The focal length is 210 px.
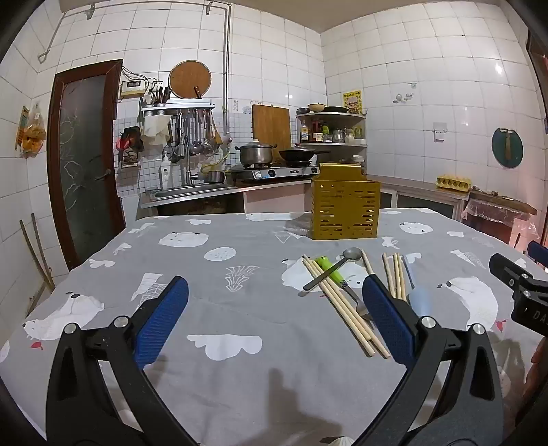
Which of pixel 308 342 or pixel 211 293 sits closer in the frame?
pixel 308 342

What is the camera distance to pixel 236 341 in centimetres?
19.2

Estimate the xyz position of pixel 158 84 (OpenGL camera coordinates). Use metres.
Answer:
(-0.883, 1.018, -1.197)

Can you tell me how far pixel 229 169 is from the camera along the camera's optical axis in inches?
66.37

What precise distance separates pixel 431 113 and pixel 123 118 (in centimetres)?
254.7

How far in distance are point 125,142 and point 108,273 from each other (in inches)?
52.94

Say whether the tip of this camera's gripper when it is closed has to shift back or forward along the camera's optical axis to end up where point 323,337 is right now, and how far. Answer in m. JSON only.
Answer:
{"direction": "forward", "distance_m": 0.063}

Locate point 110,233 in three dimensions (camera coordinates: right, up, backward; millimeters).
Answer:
(-1262, -116, -1281)

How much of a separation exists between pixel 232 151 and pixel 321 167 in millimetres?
1400

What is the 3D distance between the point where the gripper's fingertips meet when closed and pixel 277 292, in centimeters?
16.2

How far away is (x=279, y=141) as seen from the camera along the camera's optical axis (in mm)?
1973

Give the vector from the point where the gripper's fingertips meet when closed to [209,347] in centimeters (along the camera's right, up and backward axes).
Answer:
(-6.6, -9.6, -5.0)

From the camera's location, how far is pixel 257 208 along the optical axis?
1.384m

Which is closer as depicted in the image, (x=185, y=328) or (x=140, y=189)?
(x=185, y=328)

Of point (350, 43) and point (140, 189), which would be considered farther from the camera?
point (350, 43)

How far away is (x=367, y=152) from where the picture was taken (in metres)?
2.028

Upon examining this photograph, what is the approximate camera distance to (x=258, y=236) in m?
0.478

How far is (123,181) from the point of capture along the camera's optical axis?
127.6cm

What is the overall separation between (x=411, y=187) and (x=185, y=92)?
1.841 m

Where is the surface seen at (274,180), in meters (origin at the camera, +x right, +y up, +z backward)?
(0.006, 0.262, -1.445)

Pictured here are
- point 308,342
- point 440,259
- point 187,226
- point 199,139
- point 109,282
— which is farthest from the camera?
point 199,139

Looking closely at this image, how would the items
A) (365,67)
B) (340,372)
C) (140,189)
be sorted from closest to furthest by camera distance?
(340,372) → (140,189) → (365,67)

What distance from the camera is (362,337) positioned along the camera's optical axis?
0.181 meters

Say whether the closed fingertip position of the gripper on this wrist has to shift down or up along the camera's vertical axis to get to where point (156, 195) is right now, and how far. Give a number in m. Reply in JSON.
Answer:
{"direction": "up", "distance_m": 0.176}

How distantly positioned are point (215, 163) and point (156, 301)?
1.686 meters

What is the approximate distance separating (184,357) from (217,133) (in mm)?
1671

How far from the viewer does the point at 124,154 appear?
1.106 meters
